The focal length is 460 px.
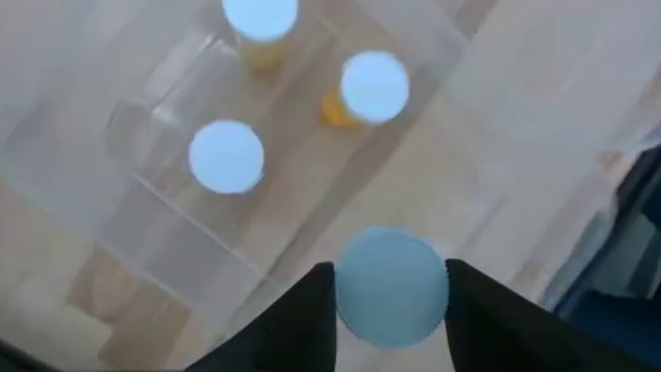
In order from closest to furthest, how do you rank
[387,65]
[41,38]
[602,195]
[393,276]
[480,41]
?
1. [393,276]
2. [387,65]
3. [41,38]
4. [480,41]
5. [602,195]

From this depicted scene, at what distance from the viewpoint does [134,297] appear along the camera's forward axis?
0.227 m

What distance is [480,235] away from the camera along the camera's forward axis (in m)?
0.256

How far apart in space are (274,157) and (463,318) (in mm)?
162

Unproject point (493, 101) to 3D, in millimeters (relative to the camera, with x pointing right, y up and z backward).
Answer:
(90, 47, -251)

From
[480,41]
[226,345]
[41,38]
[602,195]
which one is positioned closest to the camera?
[226,345]

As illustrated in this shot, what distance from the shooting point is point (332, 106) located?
22.8cm

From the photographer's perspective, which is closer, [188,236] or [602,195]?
[188,236]

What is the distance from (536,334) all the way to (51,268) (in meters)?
0.225

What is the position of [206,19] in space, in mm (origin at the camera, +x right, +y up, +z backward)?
(-59, 80, -224)

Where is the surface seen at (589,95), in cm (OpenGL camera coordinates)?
(15.1, 5.2, -26.1)

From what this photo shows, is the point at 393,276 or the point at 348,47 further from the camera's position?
the point at 348,47

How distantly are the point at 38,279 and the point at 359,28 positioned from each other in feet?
0.651

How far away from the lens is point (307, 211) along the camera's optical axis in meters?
0.239

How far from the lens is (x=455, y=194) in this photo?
0.826 ft

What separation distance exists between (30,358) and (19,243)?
5.4cm

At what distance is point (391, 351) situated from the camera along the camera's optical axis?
0.816 ft

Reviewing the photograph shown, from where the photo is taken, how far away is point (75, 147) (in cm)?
21.8

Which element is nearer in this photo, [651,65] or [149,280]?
[149,280]

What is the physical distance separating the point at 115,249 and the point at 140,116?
0.215 ft

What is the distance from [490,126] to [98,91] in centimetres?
20.1

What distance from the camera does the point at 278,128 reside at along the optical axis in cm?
23.3

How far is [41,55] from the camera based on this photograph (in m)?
0.213
